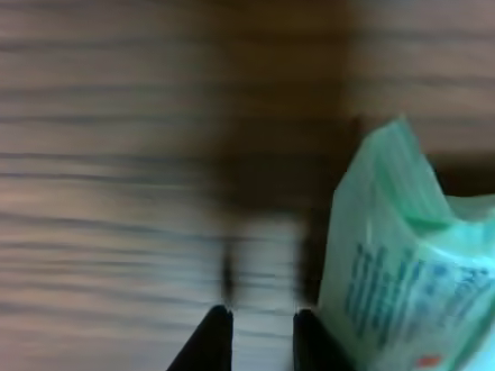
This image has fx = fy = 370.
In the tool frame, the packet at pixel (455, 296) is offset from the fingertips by 0.04 m to the right, 0.01 m up and 0.00 m back.
